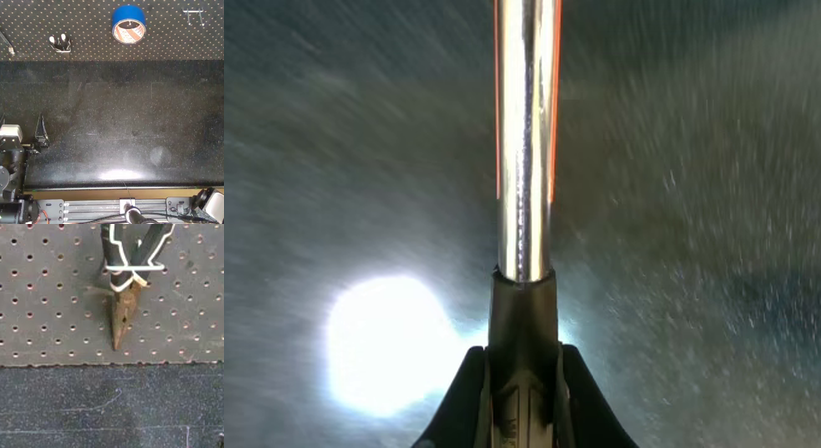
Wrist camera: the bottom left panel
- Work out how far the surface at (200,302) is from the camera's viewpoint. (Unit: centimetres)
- ~37 centimetres
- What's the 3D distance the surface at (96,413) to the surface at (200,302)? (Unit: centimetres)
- ~14 centimetres
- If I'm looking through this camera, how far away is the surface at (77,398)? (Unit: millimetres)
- ~336 millimetres
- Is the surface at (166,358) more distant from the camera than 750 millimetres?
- no
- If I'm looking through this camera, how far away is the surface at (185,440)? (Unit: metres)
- ~0.32 metres
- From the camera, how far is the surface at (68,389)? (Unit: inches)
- ~14 inches
